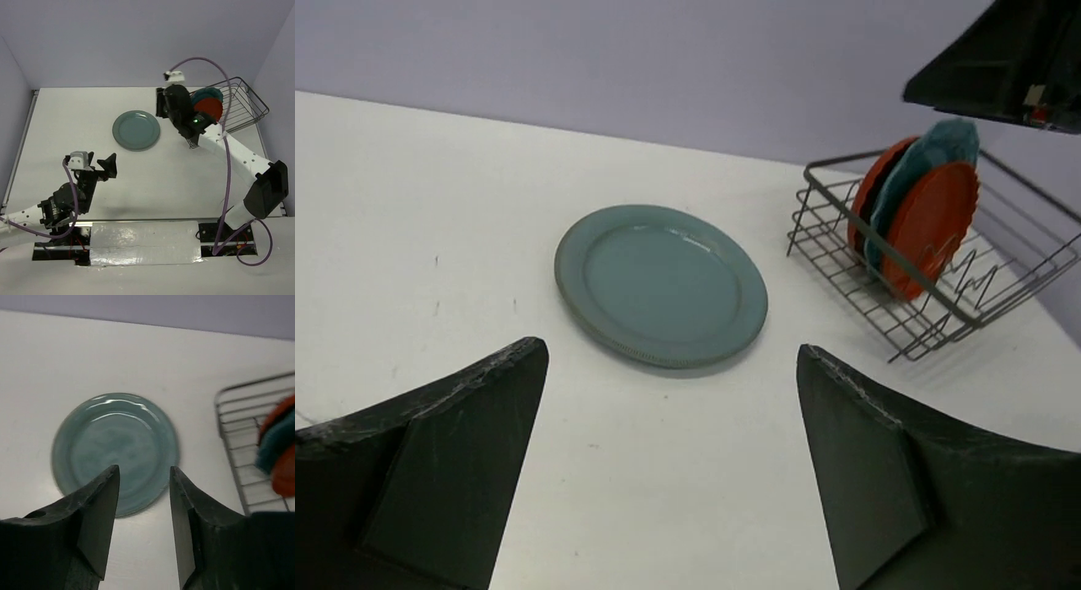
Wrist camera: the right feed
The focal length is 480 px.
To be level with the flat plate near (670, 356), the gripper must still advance 0.15 metres.
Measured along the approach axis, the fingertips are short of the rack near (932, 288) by 0.21 metres.
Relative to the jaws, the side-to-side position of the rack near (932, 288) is 0.23 metres to the right.
